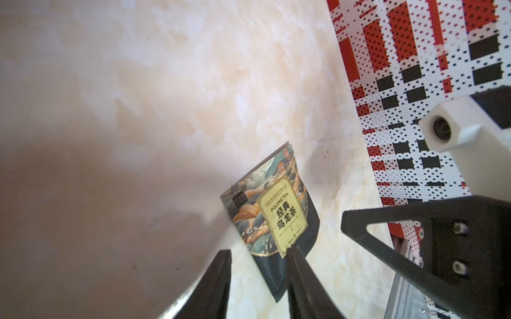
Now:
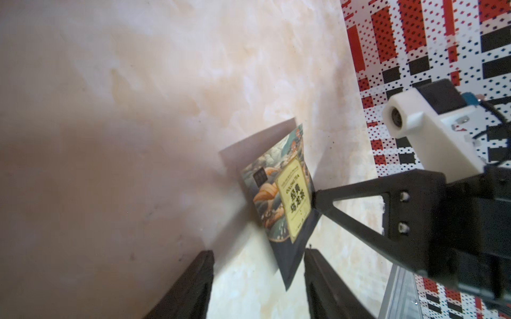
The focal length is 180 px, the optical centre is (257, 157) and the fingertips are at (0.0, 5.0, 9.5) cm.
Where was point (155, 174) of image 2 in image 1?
[155, 190]
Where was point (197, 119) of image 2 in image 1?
[193, 138]
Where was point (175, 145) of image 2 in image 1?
[173, 163]
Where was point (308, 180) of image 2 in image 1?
[302, 196]
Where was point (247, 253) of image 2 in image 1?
[242, 262]
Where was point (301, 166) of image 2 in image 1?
[290, 184]
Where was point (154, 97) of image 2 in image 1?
[153, 121]
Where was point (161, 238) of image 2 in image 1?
[161, 249]
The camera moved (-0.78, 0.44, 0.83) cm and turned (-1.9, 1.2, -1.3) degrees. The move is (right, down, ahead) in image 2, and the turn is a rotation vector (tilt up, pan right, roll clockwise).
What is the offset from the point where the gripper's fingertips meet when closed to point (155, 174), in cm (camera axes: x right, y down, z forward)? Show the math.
Same point in image 1: (155, 190)
Lens distortion: small
With the camera's turn undone = (155, 190) rotated by (1.9, -1.2, 1.3) degrees = (150, 182)
Parallax in y = 182 - 174 = 8 px, too small to triangulate
Depth by eye ≈ 8.6 cm
Right of the camera = (x - centre x) * depth / focal length = (155 - 257) * 8.6 / 180 = -4.9 cm
Down from the camera = (y - centre y) * depth / focal length = (174 - 157) * 8.6 / 180 = 0.8 cm
From the fingertips = (right, down, depth) - fingertips = (-4.9, 0.8, 8.6) - (0.0, 5.0, 9.5) = (-4.9, -4.2, -0.9) cm
Is that point where the fingertips would close? no
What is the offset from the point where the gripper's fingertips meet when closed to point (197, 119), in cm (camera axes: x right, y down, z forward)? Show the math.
Same point in image 1: (193, 138)
Lens distortion: small
With the camera's turn undone = (193, 138) rotated by (1.9, -1.2, 1.3) degrees = (189, 130)
Parallax in y = 130 - 119 = 11 px
Pixels from centre = 130 - 157 = -27 px
Depth = (focal length * move down - pixels from centre * move ahead) / parallax = (180 * 0.44 - (-27) * 0.83) / 11 = (79.2 - (-22.41)) / 11 = 101.61 / 11 = 9.2 cm
Right of the camera ≈ -3.1 cm
Down from the camera ≈ -1.8 cm
From the fingertips = (right, down, depth) - fingertips = (-3.1, -1.8, 9.2) - (0.0, 5.0, 9.5) = (-3.1, -6.8, -0.3) cm
Is that point where the fingertips would close? no
